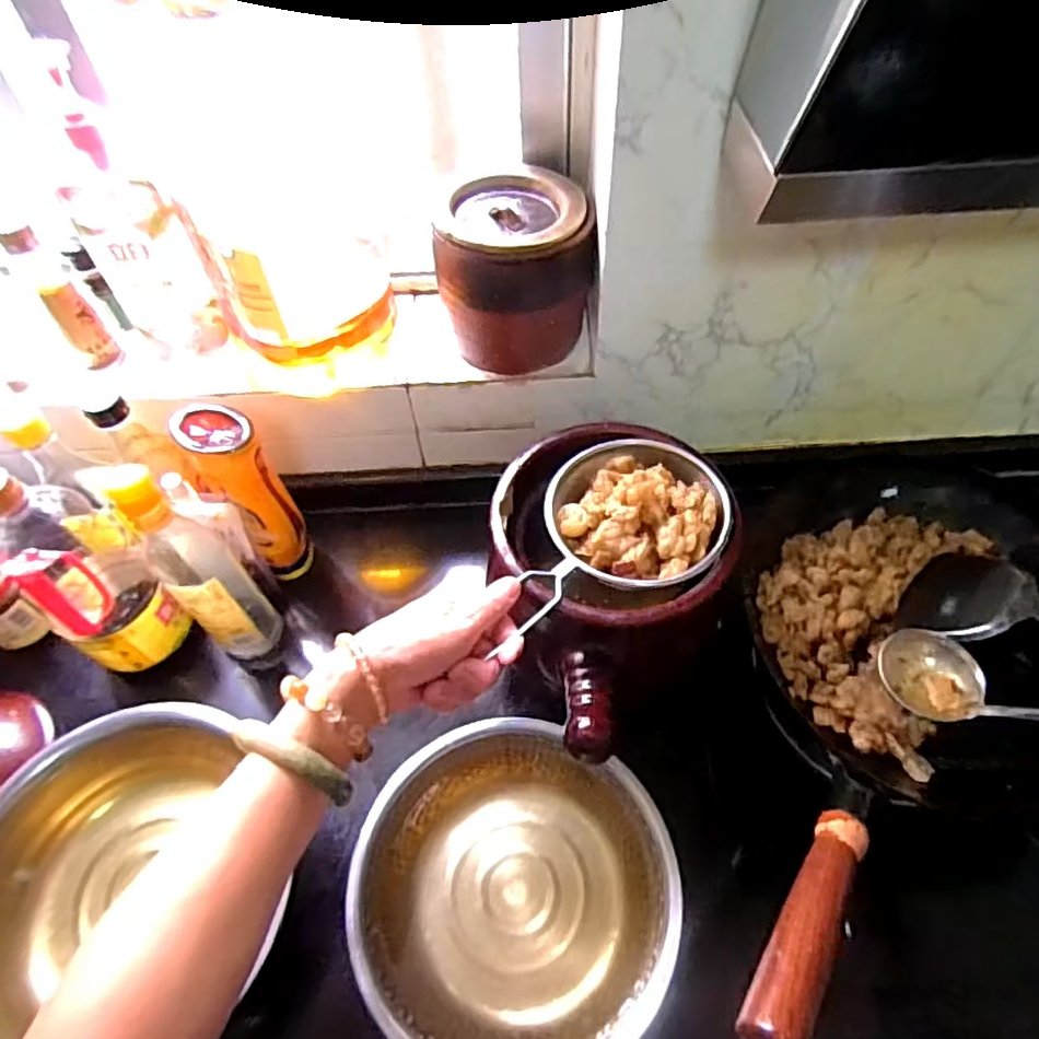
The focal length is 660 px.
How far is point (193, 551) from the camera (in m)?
0.546
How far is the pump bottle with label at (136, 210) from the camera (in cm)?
57.9
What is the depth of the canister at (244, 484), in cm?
63.8
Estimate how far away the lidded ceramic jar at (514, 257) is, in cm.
64.6
